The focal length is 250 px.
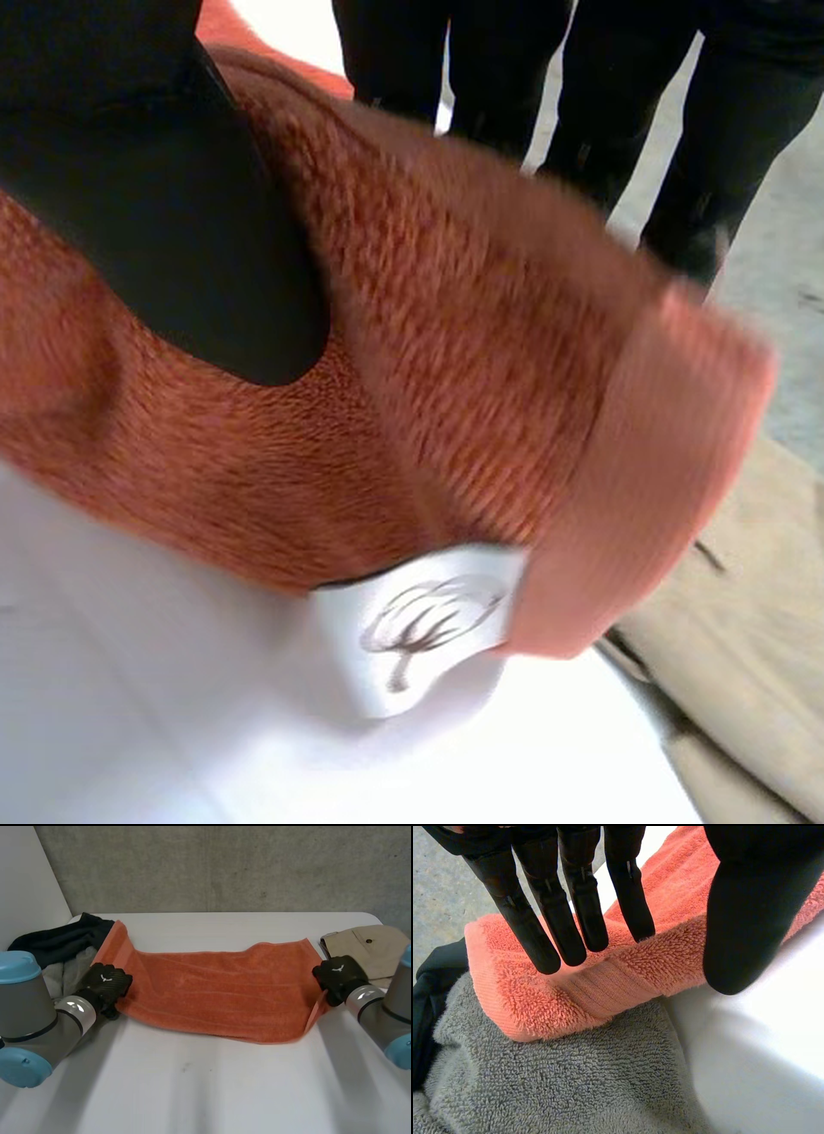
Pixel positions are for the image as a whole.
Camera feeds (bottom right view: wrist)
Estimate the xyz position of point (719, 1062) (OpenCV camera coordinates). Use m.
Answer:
(0.061, 0.049, 0.153)

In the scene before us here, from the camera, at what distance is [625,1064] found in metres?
0.144

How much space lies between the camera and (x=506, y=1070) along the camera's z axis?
143 mm

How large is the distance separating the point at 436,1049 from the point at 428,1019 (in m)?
0.027

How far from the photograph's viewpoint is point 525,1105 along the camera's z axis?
13.4 cm

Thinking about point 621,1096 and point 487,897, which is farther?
point 487,897

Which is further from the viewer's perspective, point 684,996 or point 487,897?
point 487,897

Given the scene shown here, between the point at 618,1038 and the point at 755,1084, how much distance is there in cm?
8.0

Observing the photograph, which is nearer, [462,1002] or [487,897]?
[462,1002]

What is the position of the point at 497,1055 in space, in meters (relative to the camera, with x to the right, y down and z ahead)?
(-0.072, 0.044, 0.149)

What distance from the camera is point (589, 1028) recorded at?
0.477 feet

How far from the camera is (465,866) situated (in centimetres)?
51.8

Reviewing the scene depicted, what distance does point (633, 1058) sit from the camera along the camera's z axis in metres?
0.146

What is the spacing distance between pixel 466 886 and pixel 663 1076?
0.575 metres

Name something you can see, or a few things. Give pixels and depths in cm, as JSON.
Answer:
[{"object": "grey towel", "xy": [574, 1083], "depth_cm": 13.8}]

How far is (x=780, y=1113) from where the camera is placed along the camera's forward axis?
0.417 ft

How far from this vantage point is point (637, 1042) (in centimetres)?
15.0
